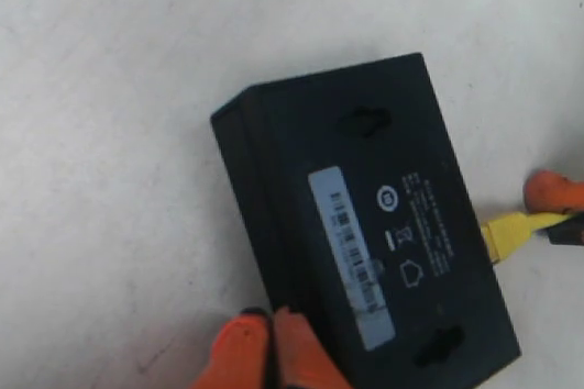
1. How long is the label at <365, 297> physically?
3.8 cm
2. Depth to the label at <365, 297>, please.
11.1 cm
